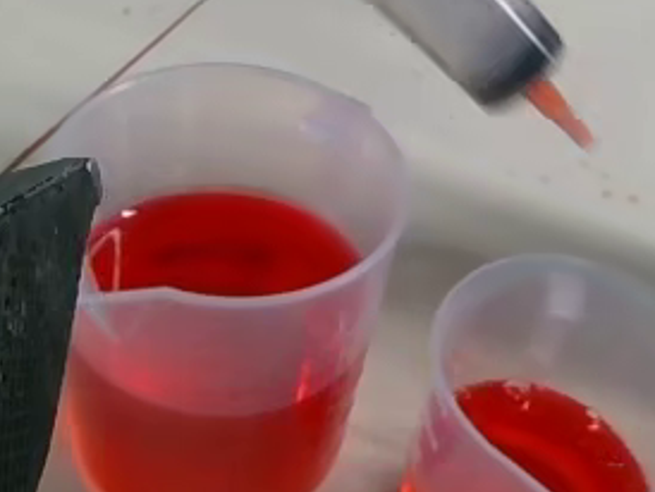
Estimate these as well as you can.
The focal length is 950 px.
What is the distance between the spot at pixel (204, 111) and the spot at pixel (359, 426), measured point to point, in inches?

4.5 inches

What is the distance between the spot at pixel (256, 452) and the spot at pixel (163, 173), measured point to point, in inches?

3.4 inches

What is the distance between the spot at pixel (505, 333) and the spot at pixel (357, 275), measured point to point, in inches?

2.8 inches

